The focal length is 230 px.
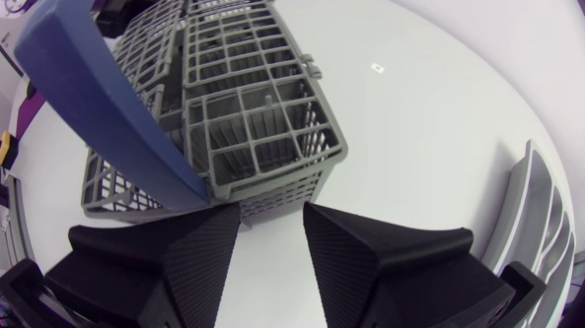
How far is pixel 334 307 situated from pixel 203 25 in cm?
19.9

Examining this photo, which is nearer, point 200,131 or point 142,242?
point 142,242

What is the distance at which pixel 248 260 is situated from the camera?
18.9 centimetres

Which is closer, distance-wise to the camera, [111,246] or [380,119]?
[111,246]

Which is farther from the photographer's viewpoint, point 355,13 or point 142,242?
point 355,13

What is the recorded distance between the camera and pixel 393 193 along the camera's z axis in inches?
8.42

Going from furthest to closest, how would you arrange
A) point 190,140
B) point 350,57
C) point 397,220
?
point 350,57 > point 397,220 > point 190,140

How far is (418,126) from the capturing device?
0.245 meters

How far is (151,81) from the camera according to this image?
0.375ft

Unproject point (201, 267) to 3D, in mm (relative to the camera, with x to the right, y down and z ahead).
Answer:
(-35, 42, 77)

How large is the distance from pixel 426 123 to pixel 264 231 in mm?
232

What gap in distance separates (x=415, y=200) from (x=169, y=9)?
0.304 m

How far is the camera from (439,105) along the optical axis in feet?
0.850

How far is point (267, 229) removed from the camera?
20.1cm

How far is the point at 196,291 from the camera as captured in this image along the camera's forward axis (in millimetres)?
70

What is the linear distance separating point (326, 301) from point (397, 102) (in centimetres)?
24.6

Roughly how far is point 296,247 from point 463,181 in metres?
0.213

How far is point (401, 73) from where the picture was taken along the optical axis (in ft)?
0.916

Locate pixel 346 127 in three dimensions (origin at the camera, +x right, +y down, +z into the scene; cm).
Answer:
(6.1, -4.0, 24.3)

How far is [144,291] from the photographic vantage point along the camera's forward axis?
4.0cm

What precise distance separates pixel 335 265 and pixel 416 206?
164 millimetres

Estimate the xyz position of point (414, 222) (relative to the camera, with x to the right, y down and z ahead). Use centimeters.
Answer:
(12.7, 6.1, 20.2)

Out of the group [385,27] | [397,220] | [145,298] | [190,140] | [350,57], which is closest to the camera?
[145,298]
